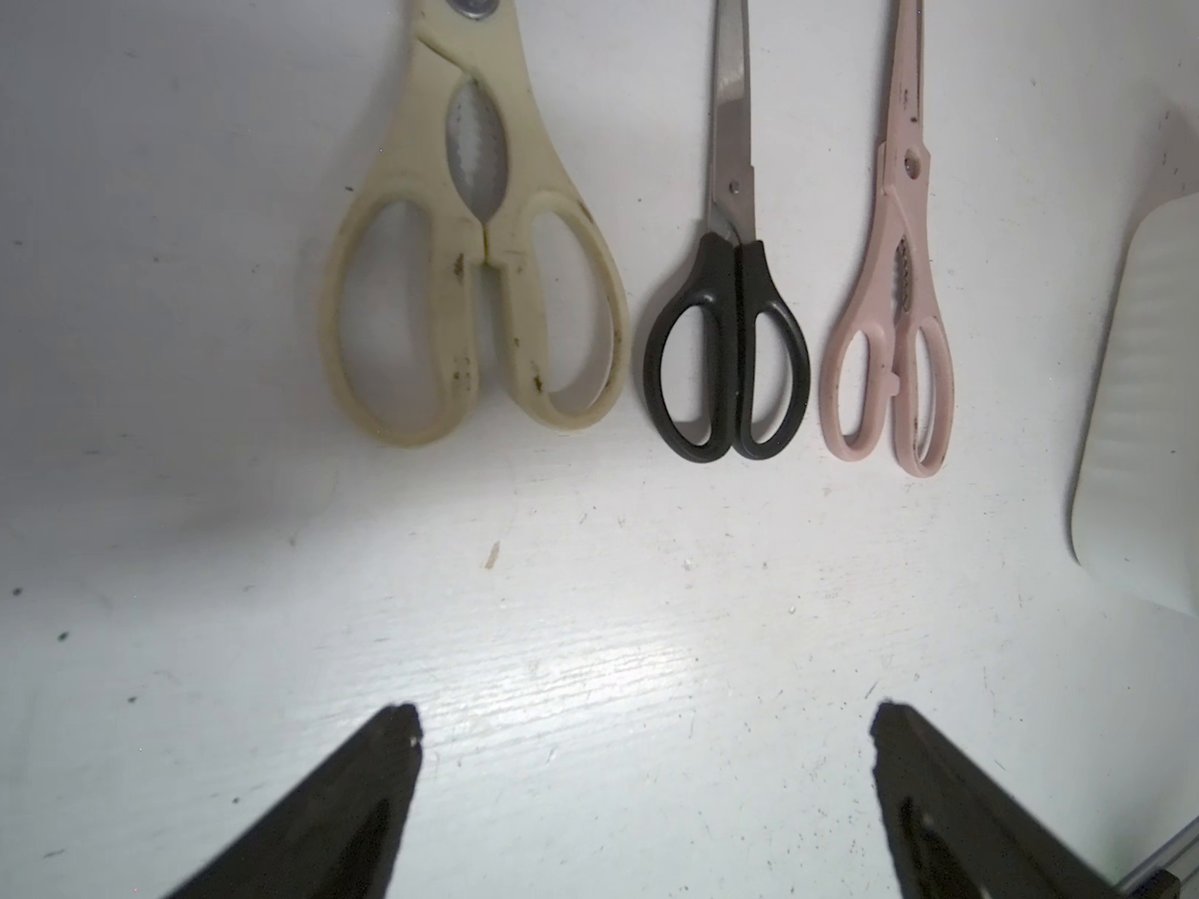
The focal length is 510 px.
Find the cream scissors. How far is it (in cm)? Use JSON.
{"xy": [464, 32], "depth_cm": 13.0}
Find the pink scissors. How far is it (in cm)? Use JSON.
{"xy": [893, 310], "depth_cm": 22.1}
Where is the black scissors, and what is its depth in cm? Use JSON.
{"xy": [728, 288], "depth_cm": 17.3}
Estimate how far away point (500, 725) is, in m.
0.159
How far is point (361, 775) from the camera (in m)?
0.076
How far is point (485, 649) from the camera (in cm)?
15.5
